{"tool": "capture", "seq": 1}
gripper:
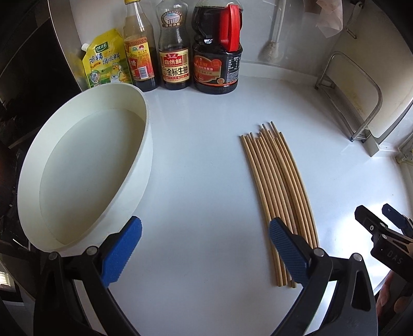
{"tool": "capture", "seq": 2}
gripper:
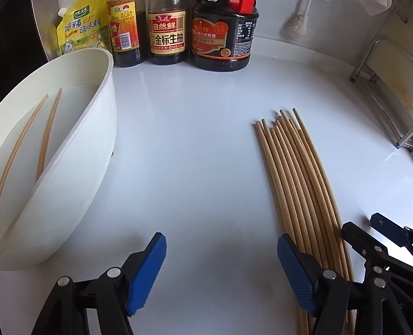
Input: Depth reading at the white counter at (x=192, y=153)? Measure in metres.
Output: 0.186 m
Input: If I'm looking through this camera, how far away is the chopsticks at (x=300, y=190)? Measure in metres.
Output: 0.162 m
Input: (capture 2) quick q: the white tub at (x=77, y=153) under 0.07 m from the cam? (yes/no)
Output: No
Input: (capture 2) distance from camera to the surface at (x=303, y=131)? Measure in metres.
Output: 0.207 m
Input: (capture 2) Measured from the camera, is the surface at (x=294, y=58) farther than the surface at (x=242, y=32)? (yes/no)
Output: Yes
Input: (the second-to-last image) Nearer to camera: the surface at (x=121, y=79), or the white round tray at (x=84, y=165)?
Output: The white round tray at (x=84, y=165)
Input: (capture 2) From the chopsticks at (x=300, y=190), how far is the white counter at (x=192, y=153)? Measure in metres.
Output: 0.111 m
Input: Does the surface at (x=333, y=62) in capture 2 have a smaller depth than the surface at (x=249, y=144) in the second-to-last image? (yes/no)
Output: No
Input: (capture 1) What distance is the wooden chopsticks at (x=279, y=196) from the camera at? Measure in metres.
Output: 0.209 m
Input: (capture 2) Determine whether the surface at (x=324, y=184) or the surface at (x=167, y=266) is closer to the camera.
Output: The surface at (x=167, y=266)
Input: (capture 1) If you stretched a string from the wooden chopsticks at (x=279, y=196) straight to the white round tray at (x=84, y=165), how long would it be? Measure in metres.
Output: 0.307 m
